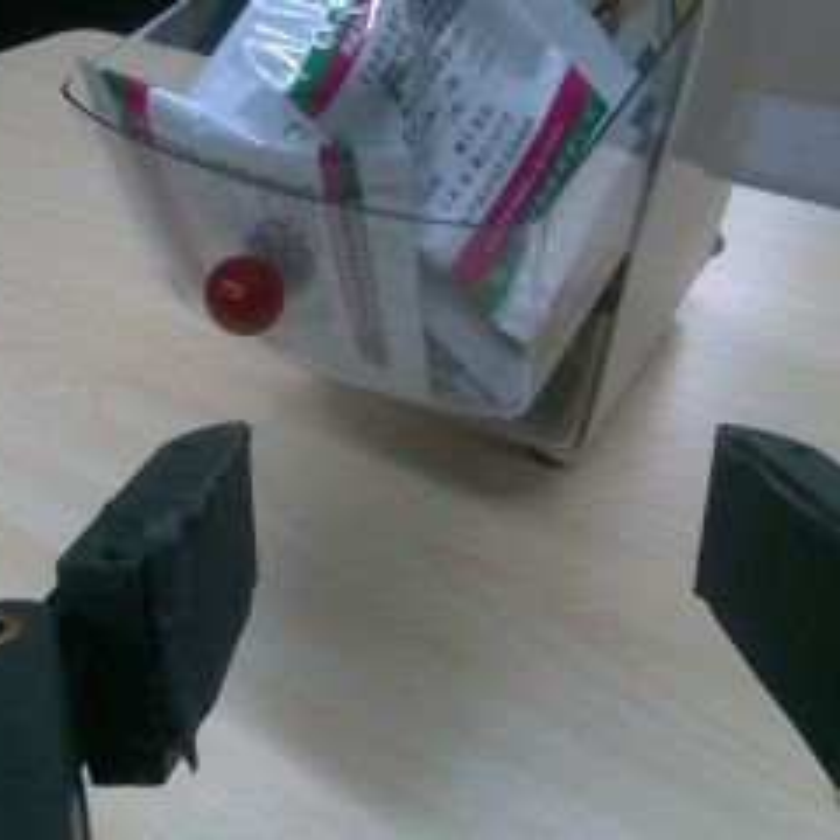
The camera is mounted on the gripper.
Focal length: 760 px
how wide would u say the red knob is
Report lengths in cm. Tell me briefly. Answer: The red knob: about 1.6 cm.
